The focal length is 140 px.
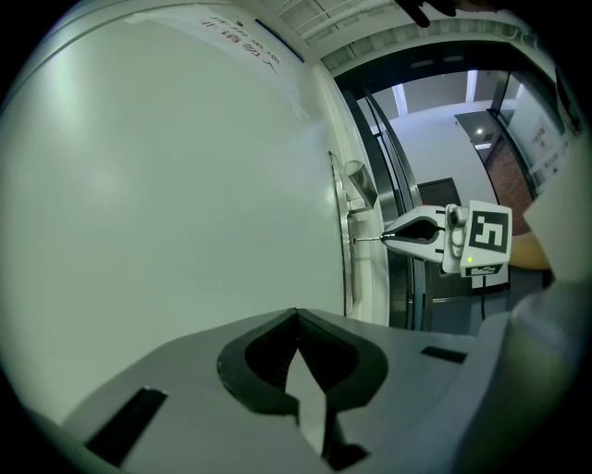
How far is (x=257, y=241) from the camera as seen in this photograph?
0.365 ft

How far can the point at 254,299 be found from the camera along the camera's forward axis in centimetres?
10.0

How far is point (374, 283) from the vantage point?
0.278 metres

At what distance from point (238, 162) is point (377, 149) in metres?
0.742

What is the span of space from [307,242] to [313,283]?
0.050m

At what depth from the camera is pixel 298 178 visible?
0.169 m

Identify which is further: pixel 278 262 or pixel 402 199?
pixel 402 199

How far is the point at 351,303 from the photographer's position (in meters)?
0.221

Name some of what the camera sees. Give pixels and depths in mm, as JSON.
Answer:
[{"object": "plate", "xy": [346, 259], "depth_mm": 234}]

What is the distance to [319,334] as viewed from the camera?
0.244 ft

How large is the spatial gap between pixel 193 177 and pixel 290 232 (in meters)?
0.099

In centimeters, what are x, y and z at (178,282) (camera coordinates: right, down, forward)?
(-6.7, 2.6, 6.3)

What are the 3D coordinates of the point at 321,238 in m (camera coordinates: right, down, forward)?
(0.034, 0.001, 0.189)

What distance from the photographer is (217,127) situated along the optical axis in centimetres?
9.0

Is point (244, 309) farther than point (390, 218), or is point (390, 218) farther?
point (390, 218)

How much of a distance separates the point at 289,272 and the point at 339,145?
15.32 inches

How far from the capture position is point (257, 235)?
11.2 cm

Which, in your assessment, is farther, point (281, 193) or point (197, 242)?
point (281, 193)
